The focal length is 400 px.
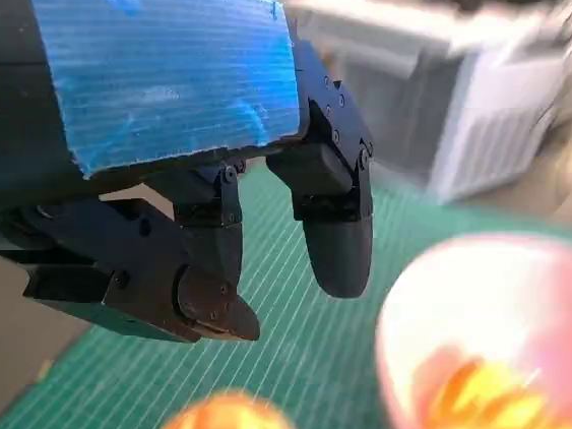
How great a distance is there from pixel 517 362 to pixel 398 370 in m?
0.100

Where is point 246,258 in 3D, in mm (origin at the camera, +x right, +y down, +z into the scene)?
(-37, 42, 381)

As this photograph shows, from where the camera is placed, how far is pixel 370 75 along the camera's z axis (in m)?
1.425

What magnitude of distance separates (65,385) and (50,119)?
27.8 cm

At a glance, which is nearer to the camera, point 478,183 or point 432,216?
point 432,216

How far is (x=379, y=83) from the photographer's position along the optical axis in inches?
56.01

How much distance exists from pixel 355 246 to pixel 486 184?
173.4 centimetres

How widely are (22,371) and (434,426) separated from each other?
0.265 m

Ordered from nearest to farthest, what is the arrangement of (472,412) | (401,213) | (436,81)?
1. (472,412)
2. (401,213)
3. (436,81)

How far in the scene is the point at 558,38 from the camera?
4.681 ft

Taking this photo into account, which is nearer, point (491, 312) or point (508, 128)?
point (491, 312)

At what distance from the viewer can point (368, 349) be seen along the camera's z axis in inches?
11.95

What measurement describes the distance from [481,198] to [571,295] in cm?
154.8

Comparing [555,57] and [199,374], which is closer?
[199,374]

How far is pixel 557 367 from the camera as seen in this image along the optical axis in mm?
264

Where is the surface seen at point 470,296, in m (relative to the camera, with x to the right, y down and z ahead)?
(0.126, 0.056, 0.268)

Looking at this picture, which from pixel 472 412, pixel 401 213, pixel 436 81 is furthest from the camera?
pixel 436 81

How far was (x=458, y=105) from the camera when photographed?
1.291 meters

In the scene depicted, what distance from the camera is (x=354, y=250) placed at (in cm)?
12.7

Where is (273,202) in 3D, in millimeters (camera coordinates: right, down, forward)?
(-14, -14, 463)

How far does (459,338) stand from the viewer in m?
0.275

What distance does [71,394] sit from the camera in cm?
26.3

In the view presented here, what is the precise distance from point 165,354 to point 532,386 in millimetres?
259
